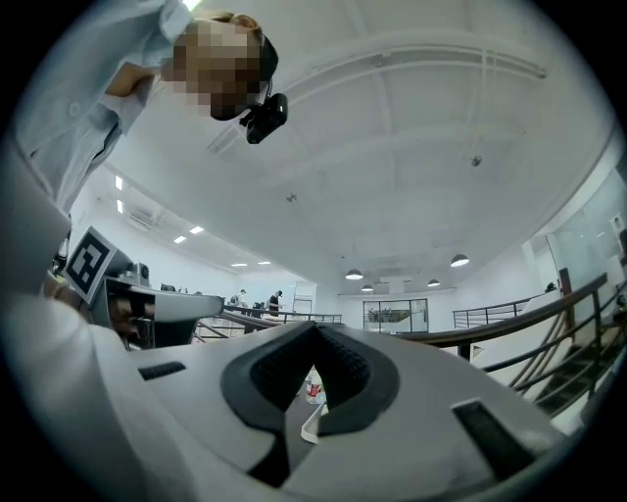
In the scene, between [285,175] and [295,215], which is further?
[295,215]

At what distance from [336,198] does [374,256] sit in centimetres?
329.3

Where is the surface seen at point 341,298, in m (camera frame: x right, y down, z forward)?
(1.402, 2.734, 7.491)

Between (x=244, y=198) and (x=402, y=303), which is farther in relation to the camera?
(x=402, y=303)

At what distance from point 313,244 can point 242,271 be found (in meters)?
4.486

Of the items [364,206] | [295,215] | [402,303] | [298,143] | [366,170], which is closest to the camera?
[298,143]

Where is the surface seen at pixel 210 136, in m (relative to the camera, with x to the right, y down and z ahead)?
(-1.739, -1.830, 1.798)

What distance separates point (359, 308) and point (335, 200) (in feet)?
19.197

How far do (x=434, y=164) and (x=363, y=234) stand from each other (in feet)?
9.337

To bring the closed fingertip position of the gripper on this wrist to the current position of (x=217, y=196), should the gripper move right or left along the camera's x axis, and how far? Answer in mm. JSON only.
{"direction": "left", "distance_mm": 1745}

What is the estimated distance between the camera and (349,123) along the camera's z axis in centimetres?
186.1

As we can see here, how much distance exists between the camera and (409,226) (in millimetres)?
3962

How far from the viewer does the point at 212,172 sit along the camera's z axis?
2145 millimetres

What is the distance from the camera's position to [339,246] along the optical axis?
17.852 ft

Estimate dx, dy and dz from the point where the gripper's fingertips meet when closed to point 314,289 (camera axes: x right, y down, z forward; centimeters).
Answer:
(0.9, 176.1, 599.1)

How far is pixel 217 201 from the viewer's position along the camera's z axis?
91.79 inches

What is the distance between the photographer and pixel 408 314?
6172 millimetres

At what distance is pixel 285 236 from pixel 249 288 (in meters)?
4.284

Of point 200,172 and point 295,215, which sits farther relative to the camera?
point 295,215

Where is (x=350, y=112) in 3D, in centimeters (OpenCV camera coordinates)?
(52.2, -199.0, 169.9)

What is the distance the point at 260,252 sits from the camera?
3248 millimetres

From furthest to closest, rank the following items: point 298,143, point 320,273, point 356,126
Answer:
1. point 320,273
2. point 298,143
3. point 356,126

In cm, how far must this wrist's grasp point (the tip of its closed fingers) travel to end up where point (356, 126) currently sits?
272.8

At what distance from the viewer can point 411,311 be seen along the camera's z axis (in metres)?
6.144

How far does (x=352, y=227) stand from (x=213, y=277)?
6938mm

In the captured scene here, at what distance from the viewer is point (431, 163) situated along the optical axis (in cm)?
218.0

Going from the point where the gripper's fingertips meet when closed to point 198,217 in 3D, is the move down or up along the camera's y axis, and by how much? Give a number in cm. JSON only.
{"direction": "up", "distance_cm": 55.0}
